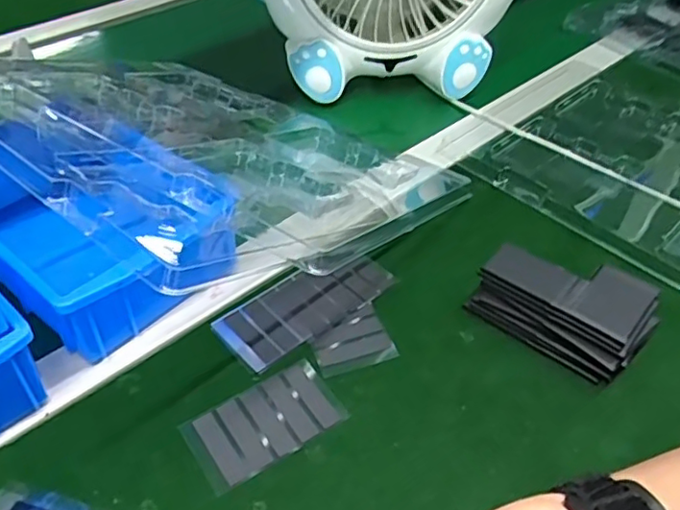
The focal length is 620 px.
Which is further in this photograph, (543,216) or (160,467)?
(543,216)

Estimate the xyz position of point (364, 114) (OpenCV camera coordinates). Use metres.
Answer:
(0.027, -0.155, 0.685)

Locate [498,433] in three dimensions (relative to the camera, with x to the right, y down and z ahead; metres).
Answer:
(0.092, 0.103, 0.358)

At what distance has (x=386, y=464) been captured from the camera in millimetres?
341

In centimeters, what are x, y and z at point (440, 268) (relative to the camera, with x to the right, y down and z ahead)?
(7.6, 1.0, 46.8)

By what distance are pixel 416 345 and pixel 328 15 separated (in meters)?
0.34

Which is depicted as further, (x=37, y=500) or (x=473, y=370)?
(x=473, y=370)

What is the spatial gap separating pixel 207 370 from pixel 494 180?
29.8 cm

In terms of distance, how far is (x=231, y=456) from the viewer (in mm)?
341

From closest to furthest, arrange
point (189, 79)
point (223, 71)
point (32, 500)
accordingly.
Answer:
1. point (32, 500)
2. point (189, 79)
3. point (223, 71)

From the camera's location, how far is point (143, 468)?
13.24 inches

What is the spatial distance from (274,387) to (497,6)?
44.2cm

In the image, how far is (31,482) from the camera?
330mm

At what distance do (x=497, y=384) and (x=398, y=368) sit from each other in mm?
62

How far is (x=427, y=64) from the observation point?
632mm

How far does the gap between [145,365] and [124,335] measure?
23mm

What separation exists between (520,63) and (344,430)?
35.37 inches

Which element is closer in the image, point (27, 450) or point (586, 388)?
point (27, 450)

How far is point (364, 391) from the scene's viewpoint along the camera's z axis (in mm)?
375

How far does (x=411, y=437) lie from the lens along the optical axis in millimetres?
354

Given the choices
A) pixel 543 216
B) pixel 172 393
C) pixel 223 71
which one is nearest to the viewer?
pixel 172 393

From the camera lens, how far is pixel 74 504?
1.053ft

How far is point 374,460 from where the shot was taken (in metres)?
0.34
